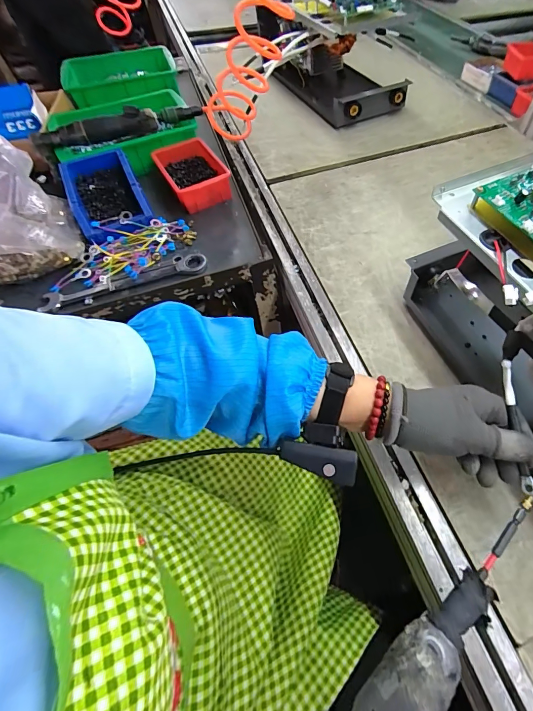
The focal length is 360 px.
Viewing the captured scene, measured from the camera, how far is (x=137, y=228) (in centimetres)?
57.1

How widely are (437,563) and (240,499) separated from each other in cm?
25.7

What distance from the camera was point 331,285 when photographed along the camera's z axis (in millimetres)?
531

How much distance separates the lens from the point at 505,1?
1.154 meters

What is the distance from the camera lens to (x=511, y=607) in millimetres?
342

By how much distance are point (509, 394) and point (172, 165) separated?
643mm

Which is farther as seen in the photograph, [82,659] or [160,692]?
[160,692]

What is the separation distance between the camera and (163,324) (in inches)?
12.83

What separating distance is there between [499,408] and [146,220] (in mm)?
546

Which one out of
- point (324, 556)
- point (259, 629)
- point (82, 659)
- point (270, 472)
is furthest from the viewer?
point (270, 472)

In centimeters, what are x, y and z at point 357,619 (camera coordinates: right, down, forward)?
(12.0, 30.3, 49.1)

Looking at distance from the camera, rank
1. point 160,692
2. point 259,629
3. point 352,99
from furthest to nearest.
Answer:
point 352,99, point 259,629, point 160,692

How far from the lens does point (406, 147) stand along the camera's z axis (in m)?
0.667

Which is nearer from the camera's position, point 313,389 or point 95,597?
point 95,597

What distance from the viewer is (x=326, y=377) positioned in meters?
0.345

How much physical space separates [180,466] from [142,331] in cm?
25.8

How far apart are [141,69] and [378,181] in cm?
65.0

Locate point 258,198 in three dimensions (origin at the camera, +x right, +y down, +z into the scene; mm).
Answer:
(-10, -306, 644)

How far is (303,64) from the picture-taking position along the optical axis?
30.16 inches

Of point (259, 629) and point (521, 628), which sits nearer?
point (521, 628)

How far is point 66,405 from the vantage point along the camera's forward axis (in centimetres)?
26.3

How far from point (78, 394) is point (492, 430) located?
33.3 cm

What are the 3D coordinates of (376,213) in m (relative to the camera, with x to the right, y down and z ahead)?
(0.205, -0.266, 0.588)
